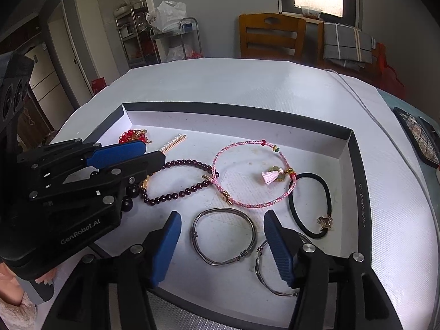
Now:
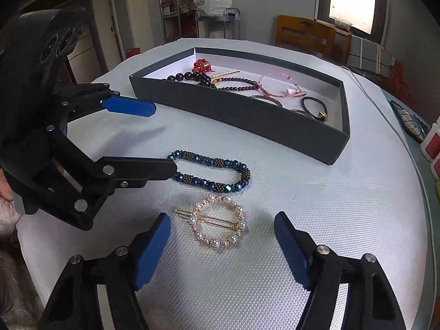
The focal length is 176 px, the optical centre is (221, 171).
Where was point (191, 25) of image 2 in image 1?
[151, 43]
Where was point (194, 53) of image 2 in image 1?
[127, 112]
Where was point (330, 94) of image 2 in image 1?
[333, 151]
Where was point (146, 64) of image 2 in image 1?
[85, 126]
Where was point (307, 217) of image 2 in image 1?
out of view
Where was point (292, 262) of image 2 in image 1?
on the gripper
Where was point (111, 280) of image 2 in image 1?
on the gripper
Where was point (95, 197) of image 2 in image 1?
on the gripper
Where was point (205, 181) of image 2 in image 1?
out of view
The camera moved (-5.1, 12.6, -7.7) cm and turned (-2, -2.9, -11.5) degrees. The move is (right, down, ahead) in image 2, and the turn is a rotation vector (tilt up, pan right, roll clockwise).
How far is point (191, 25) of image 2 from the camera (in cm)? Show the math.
In image 1: (151, 43)
Lens distortion: too large to triangulate
Depth ≈ 171.8 cm
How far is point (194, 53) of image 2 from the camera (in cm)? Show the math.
In image 1: (127, 112)
Lens distortion: too large to triangulate
Depth ≈ 30.4 cm
